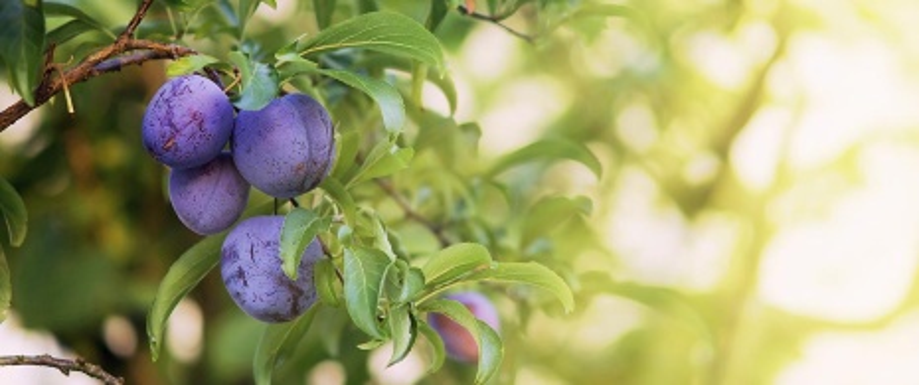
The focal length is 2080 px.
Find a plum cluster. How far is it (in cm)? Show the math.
Location: (230, 174)
Endpoints: (198, 76), (295, 316)
Size in pixels = sqrt((295 - 198)^2 + (316 - 76)^2) = 259 px
Real size: about 9.9 cm
Distance from the camera = focal length * real size / size in pixels = 2080 * 9.9 / 259 = 79.5 cm
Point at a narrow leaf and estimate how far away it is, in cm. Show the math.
Location: (378, 38)
Endpoints: (303, 42), (439, 44)
Size in pixels = sqrt((439 - 303)^2 + (44 - 42)^2) = 136 px
Real size: about 5.2 cm
Distance from the camera = focal length * real size / size in pixels = 2080 * 5.2 / 136 = 79.5 cm
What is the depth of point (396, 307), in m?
0.78
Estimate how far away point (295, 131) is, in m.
0.79
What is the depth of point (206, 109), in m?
0.78
